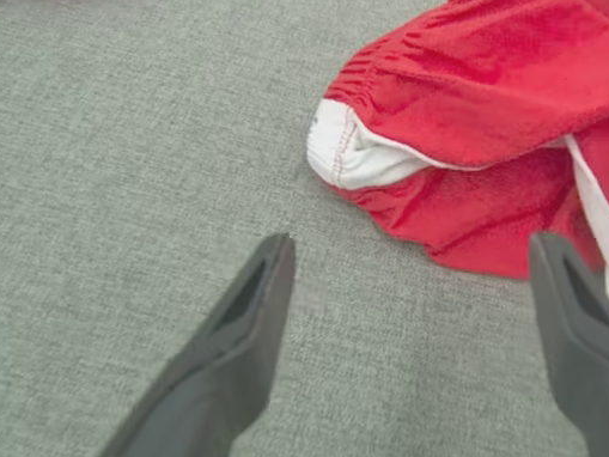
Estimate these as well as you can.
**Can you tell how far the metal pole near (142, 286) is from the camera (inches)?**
Metal pole not found

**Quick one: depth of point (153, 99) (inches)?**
8.5

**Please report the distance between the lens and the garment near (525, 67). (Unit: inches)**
6.7

